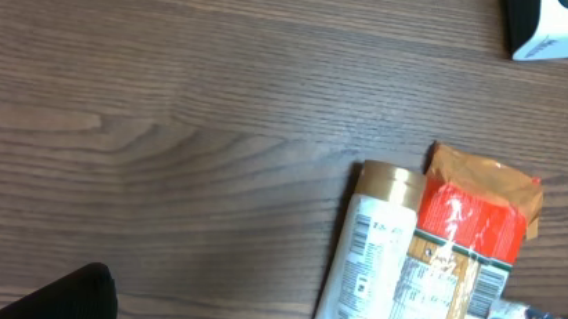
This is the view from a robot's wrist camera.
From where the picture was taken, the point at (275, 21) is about 34.5 cm away.
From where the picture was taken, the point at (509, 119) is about 34.6 cm away.
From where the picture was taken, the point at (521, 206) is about 32.3 cm away.
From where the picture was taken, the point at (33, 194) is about 33.9 cm away.
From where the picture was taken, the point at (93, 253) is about 33.9 cm away.
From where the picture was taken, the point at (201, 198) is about 34.1 cm away.
